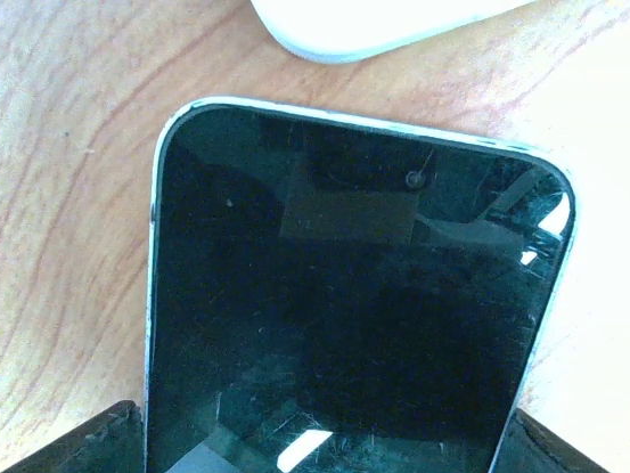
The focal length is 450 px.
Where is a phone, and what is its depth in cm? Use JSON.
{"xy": [354, 270], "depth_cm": 7.8}
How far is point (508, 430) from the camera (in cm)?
8.7
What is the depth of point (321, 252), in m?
0.078
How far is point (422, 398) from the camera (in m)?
0.084
